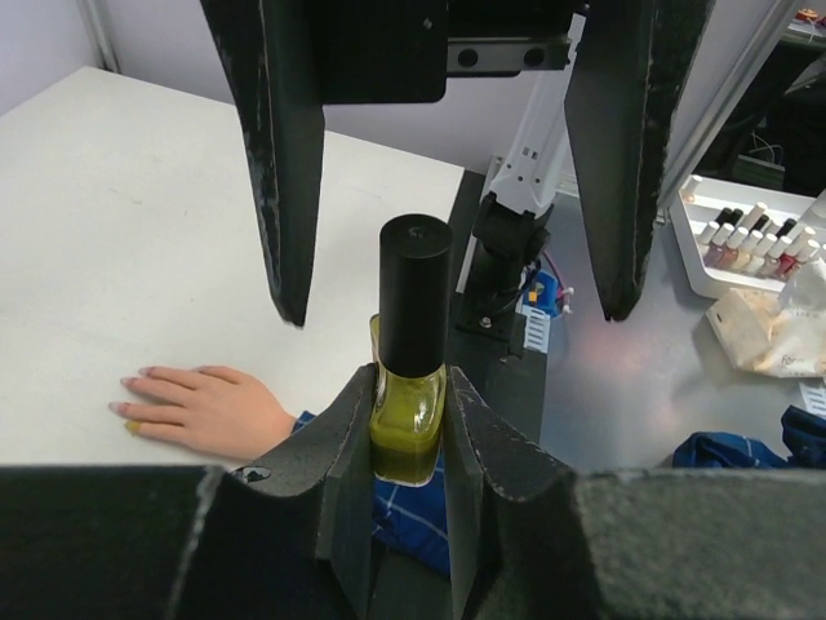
How far does the polish bottle at (408,330) lie from the point of view of this shot? I need it in cm.
approx. 11 centimeters
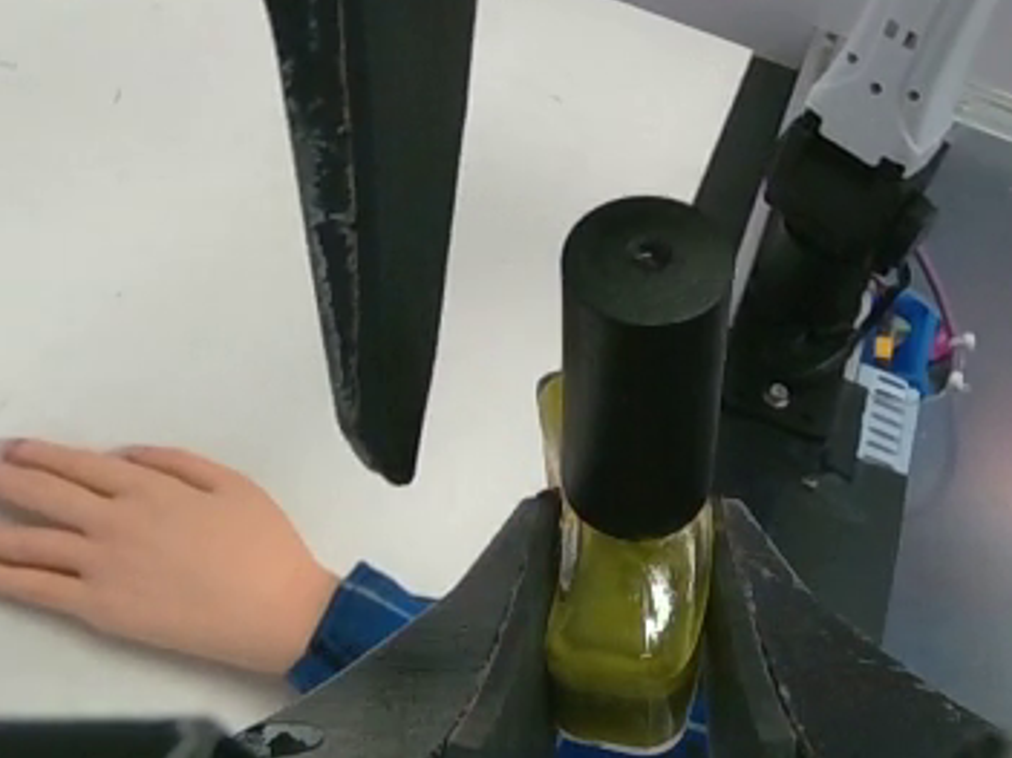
How far does the polish bottle at (629,407) lie from the point of view of this shot? I need it in cm.
approx. 10 centimeters
